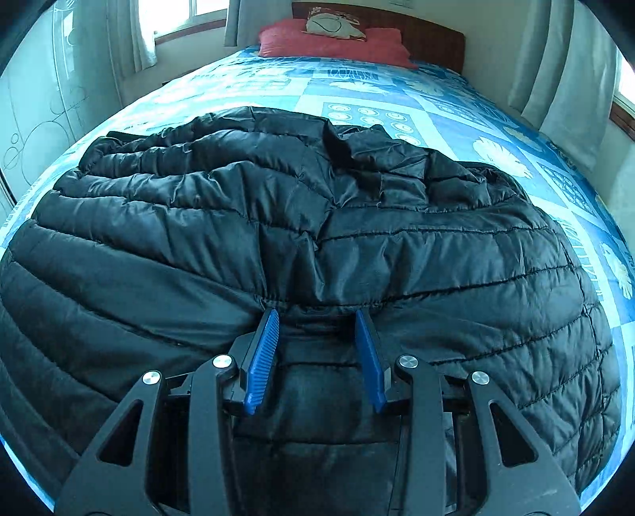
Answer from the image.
For this image, determine the depth of pixel 381,367. Report lengths in millimetres. A rough figure will do.
=> 74
The jacket at 317,214 to pixel 388,215, how far, in millimetres? A rough figure will do.
=> 45
How far is the jacket at 317,214 from where the picture was taken, in millimetres? A rough figure will do.
=> 142
Report the depth value at pixel 254,448. Report lengths in millimetres. A rough figure will do.
=> 80
Tell me the distance from the viewpoint to pixel 402,157. Report lengths in millimetres. A rough figure will do.
=> 179
Between pixel 258,223 and pixel 262,50, what's closest to the camera?
=> pixel 258,223
Check: pixel 388,215 nearer than 200 millimeters to camera? Answer yes or no.
=> Yes
